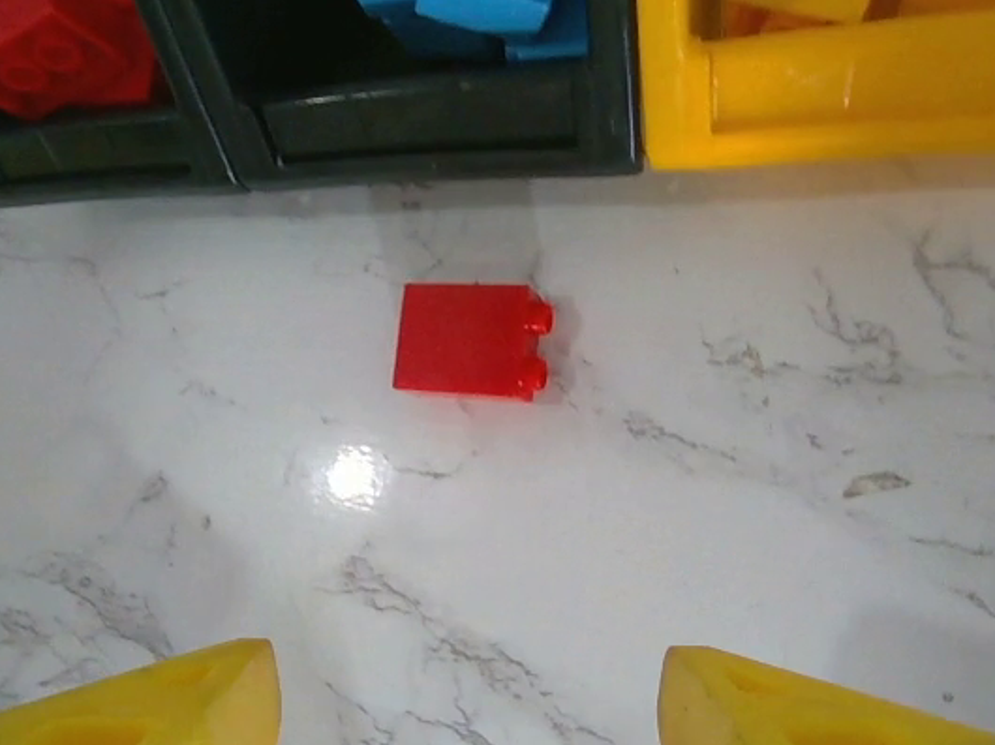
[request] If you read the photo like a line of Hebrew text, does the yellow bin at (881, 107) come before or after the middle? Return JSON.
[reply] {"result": "before"}
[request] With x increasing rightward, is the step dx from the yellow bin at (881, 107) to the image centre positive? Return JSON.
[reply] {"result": "no"}
